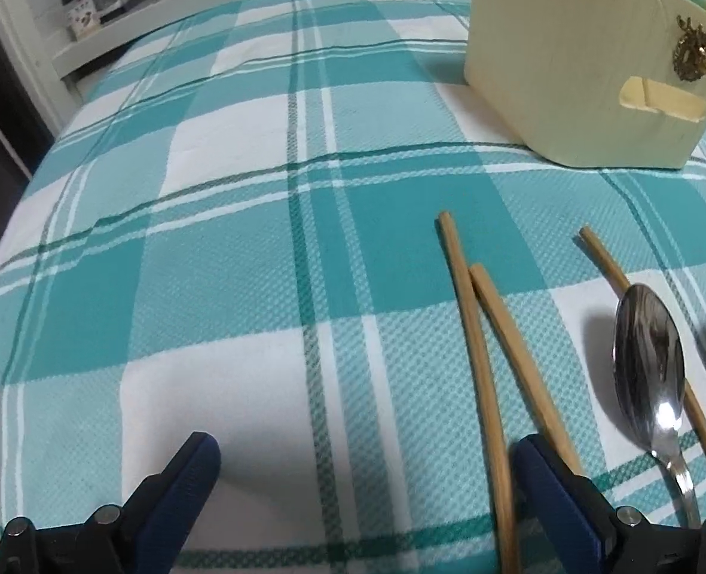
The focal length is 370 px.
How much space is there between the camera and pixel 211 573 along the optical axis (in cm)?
8.6

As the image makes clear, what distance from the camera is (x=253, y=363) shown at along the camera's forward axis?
125 mm

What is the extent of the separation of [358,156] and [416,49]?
16.8cm

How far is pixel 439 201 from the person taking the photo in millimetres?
161

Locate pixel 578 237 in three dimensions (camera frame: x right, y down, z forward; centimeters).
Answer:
(10.3, -2.6, 14.7)

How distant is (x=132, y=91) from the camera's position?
0.973 ft

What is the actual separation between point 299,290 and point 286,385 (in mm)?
38

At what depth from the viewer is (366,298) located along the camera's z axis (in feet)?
0.447

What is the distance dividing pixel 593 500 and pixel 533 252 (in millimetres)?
105

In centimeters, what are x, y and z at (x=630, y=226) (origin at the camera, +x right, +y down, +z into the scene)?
(14.1, -3.6, 15.0)

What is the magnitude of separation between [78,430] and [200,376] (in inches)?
2.56

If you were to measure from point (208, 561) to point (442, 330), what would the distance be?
114 millimetres

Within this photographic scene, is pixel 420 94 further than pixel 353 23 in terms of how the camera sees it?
No

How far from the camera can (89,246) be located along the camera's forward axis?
170mm

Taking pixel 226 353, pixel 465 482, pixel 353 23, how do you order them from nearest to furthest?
pixel 465 482
pixel 226 353
pixel 353 23

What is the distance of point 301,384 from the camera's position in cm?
12.0

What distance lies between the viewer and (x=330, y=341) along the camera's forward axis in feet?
0.419

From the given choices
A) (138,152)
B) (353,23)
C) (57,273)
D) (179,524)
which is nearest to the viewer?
(179,524)

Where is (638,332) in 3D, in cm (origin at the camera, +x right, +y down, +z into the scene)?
(9.6, 1.2, 9.7)

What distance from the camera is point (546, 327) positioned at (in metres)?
0.124

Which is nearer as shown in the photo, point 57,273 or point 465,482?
point 465,482

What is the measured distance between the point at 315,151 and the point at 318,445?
14.6cm

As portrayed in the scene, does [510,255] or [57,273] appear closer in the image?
[510,255]
